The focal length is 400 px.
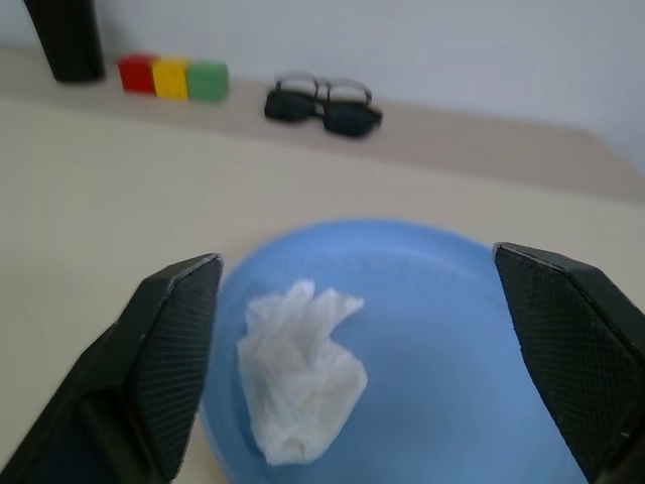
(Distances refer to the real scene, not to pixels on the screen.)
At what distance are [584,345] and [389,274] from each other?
0.192m

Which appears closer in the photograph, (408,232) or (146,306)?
(146,306)

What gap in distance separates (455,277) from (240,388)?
15.5 cm

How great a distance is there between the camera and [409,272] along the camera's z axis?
0.263m

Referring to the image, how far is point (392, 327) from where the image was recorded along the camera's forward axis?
222 millimetres

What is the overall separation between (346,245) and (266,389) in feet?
0.412

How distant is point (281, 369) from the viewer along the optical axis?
0.184 meters

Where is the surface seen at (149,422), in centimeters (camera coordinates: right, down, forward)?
(-2.7, 2.9, 6.2)

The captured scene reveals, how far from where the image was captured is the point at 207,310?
0.089m

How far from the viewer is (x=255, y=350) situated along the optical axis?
0.191 metres

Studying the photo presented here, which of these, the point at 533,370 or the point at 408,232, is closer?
the point at 533,370

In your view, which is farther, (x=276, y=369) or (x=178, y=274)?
(x=276, y=369)

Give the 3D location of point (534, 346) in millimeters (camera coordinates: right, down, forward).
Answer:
(46, 22, 84)

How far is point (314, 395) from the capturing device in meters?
0.178

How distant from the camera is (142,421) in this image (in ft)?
0.201

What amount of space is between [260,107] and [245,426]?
1.521 feet

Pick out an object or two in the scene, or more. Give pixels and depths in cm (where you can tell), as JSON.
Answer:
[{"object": "blue plate", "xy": [454, 334]}, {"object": "crumpled white tissue", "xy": [303, 374], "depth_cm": 18.6}]

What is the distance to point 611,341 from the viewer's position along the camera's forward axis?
2.46 inches
